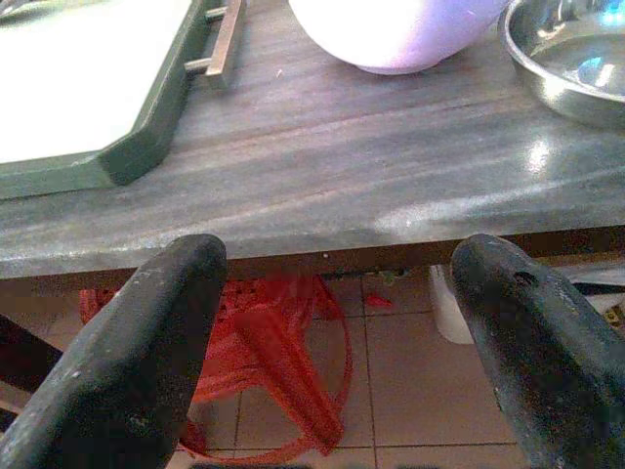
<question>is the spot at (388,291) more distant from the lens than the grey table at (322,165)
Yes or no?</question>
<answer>Yes.</answer>
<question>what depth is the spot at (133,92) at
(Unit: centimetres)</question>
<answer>Around 23.8 centimetres.</answer>
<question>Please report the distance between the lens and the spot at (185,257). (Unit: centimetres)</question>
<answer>Around 8.2 centimetres.</answer>
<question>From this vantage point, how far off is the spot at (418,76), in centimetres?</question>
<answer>Around 23.2 centimetres.</answer>
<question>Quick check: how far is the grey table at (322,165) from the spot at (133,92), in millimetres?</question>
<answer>Around 131 millimetres.</answer>
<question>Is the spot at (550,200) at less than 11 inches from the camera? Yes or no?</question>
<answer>Yes.</answer>
